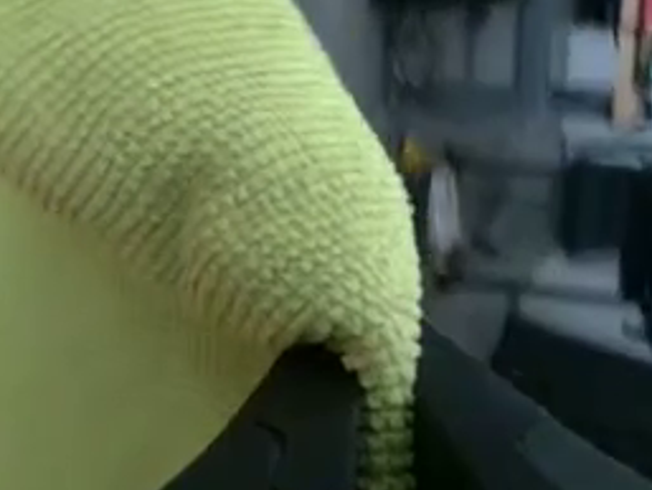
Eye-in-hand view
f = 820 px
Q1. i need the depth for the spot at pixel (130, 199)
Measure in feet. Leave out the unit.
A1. 0.3

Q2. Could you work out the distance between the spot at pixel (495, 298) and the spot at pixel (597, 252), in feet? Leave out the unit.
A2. 1.8

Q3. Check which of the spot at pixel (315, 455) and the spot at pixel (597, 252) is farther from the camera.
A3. spot at pixel (597, 252)

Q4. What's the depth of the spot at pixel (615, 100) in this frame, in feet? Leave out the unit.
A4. 9.9

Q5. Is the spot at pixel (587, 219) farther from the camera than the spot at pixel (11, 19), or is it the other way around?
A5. spot at pixel (587, 219)

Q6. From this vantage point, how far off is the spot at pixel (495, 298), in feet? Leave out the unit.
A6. 12.7

